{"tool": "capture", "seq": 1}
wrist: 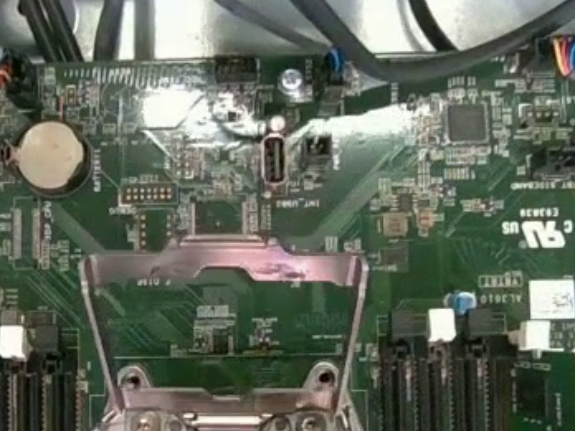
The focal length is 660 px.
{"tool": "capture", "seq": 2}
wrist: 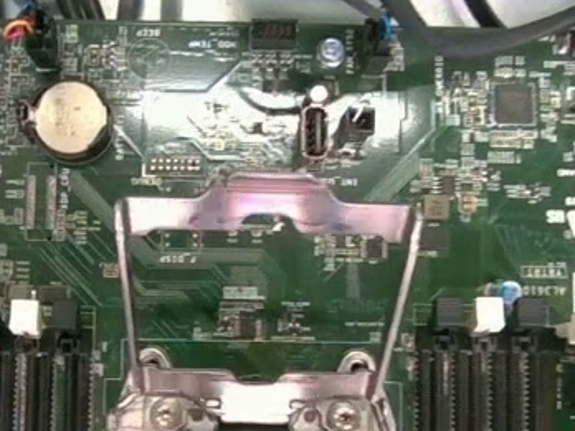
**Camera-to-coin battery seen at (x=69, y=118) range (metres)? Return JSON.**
{"value_m": 0.175}

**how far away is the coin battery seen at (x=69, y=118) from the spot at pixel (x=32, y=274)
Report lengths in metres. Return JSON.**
{"value_m": 0.043}

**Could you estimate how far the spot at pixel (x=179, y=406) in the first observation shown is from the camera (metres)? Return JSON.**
{"value_m": 0.179}

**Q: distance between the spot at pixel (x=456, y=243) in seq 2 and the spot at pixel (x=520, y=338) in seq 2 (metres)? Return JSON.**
{"value_m": 0.031}

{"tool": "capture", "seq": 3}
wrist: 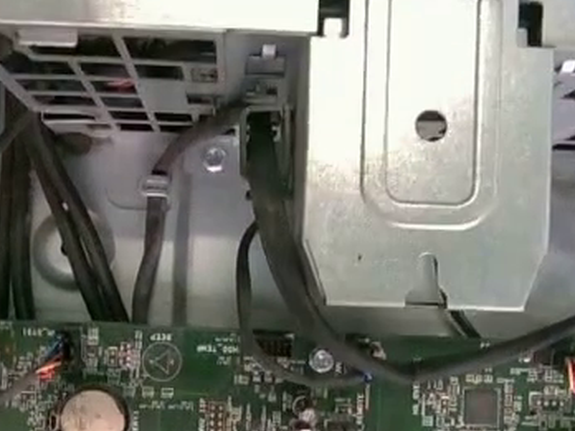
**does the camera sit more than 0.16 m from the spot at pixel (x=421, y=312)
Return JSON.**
{"value": true}

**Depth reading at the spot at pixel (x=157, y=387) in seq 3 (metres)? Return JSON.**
{"value_m": 0.200}

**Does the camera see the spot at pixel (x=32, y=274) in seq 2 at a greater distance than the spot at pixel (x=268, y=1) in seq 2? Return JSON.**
{"value": false}

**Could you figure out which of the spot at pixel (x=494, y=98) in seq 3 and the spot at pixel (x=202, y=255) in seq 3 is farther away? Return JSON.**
{"value": "spot at pixel (x=202, y=255) in seq 3"}

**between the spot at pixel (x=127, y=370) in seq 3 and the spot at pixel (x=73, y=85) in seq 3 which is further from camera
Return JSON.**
{"value": "spot at pixel (x=127, y=370) in seq 3"}

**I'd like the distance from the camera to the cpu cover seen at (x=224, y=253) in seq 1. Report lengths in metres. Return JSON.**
{"value_m": 0.189}

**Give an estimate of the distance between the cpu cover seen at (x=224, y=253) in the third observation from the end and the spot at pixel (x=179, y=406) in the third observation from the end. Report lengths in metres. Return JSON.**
{"value_m": 0.046}

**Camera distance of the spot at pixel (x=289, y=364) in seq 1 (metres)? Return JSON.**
{"value_m": 0.186}

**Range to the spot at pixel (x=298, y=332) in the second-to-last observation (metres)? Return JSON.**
{"value_m": 0.176}

